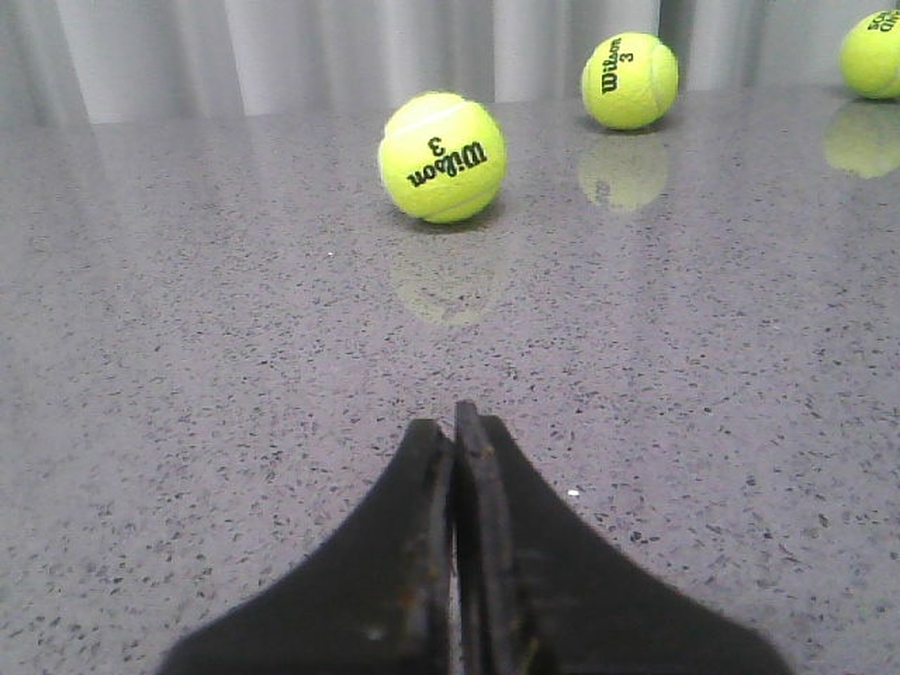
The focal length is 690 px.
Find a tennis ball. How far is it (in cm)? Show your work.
Location: (442, 151)
Edge pixels: (442, 93), (442, 222)
Size in the image = 222 - 93 = 129 px
Physical size ≈ 6.6 cm
Distance from the camera = focal length × physical size / size in the image = 690 × 6.6 / 129 = 35.3 cm
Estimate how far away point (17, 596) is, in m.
0.177
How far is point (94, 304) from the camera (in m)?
0.319
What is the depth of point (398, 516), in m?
0.086
